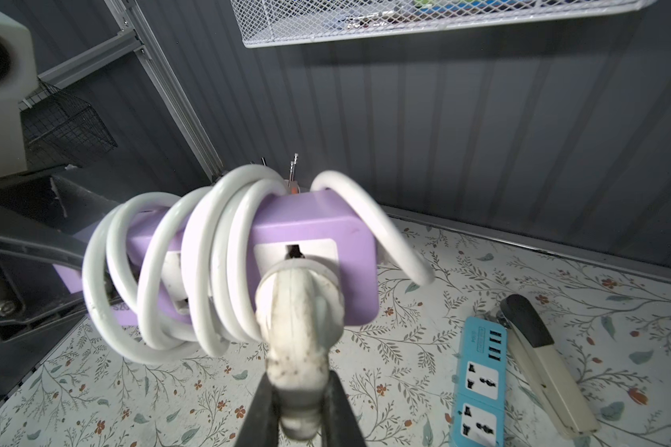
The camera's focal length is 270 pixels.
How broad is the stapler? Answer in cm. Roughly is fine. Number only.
5
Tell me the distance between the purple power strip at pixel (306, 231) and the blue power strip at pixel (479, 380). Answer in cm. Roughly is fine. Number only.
37
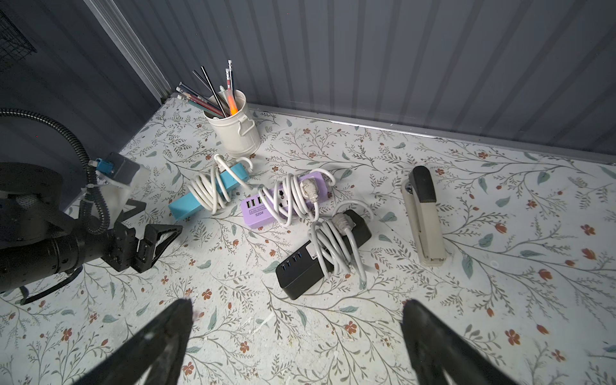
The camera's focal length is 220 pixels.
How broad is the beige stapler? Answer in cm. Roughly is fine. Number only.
5
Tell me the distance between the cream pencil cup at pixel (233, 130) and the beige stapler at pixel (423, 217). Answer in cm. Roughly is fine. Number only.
39
